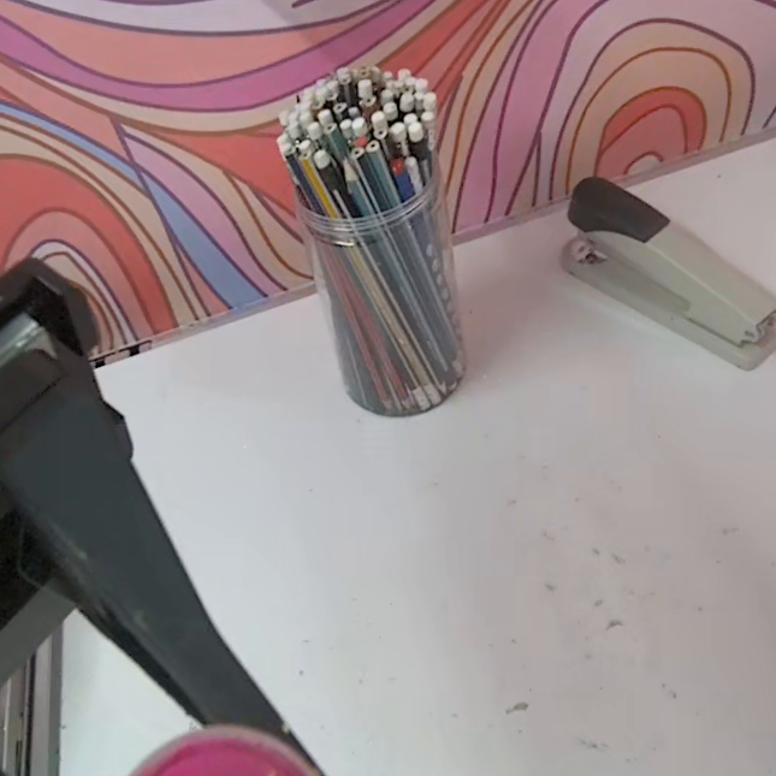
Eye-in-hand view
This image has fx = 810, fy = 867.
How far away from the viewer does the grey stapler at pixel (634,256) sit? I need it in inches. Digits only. 20.6
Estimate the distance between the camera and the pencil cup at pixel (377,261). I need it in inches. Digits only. 17.6
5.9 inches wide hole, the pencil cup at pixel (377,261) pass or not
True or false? true
